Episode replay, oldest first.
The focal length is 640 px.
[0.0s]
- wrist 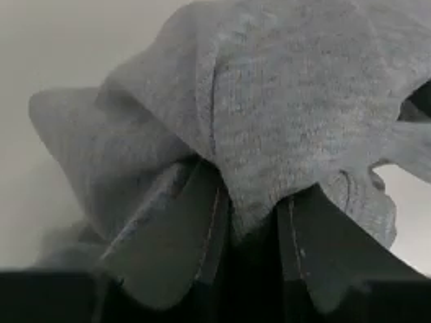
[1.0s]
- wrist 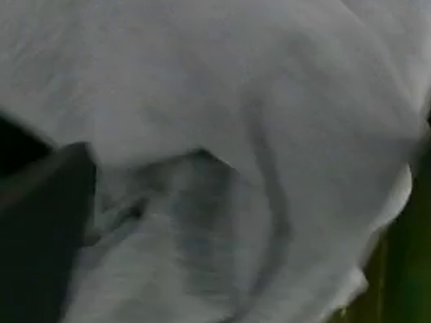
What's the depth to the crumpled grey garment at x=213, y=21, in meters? 0.192 m
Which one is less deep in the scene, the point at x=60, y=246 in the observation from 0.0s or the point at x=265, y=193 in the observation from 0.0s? the point at x=265, y=193 in the observation from 0.0s
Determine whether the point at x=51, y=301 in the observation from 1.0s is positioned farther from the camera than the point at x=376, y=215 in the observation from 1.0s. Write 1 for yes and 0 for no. 0
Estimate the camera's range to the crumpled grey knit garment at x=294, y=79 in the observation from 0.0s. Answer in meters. 0.131 m
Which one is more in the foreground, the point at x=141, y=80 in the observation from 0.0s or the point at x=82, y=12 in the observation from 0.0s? the point at x=141, y=80 in the observation from 0.0s
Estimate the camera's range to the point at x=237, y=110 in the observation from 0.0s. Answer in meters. 0.126 m
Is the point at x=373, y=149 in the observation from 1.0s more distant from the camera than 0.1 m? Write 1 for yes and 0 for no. 1
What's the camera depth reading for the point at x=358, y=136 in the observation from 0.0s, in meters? 0.131 m
